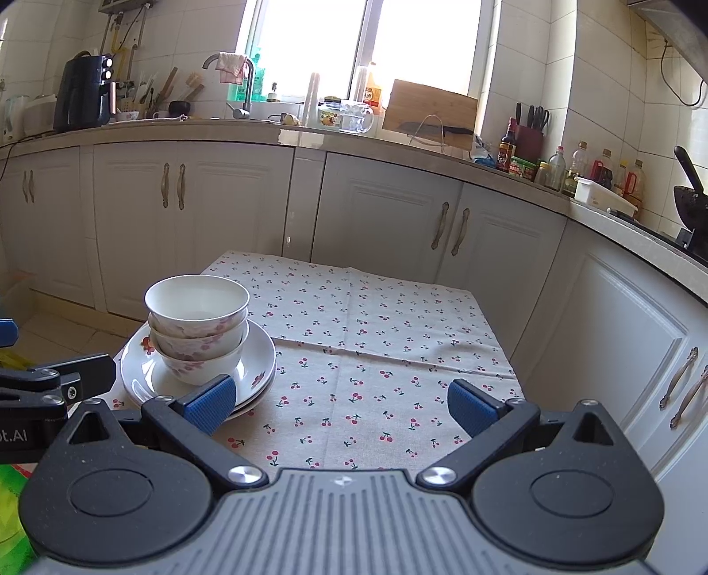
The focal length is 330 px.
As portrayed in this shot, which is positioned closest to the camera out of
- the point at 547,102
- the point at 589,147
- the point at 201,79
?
the point at 589,147

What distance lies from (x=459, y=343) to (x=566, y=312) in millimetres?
557

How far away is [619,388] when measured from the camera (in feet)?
1.779

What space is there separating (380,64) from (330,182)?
0.797m

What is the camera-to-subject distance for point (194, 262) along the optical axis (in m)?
0.997

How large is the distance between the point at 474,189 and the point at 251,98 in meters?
0.898

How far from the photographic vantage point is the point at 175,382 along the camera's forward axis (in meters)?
0.335

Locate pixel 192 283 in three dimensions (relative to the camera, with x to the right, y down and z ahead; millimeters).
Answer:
(-172, -23, 350)

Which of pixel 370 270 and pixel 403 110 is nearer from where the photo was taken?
pixel 370 270

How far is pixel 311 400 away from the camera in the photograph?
0.371 metres

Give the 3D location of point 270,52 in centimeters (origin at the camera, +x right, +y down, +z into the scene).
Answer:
(-32.7, -113.4, 114.7)

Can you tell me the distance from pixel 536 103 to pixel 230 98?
134.0 cm

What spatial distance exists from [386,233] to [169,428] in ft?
2.945

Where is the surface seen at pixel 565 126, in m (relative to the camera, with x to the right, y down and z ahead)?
(0.837, -0.666, 0.896)

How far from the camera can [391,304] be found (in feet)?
2.005

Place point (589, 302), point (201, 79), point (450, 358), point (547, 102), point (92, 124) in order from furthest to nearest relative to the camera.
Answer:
point (201, 79), point (547, 102), point (92, 124), point (589, 302), point (450, 358)

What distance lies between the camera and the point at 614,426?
0.060 metres

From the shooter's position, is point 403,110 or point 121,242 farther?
point 403,110

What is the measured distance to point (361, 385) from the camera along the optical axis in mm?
406

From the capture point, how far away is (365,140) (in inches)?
29.81

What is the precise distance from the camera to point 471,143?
43.60 inches

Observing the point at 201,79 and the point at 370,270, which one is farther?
the point at 201,79

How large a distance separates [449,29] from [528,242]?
1.067m
